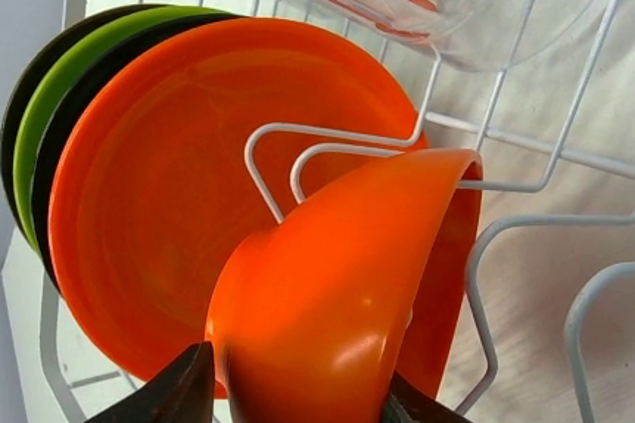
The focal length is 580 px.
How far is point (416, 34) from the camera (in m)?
0.177
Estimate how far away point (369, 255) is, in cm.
11.9
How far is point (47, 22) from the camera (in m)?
0.639
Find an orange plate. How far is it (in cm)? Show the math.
Position in the image: (156, 201)
Edge pixels: (66, 299), (333, 34)
Size in the image = sqrt((333 - 66)^2 + (299 - 34)^2) = 376 px
True size ≈ 13.1 cm
Depth = focal length * true size / size in the image = 580 * 13.1 / 376 = 20.2 cm
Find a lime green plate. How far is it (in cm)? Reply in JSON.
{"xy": [103, 39], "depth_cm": 22.0}
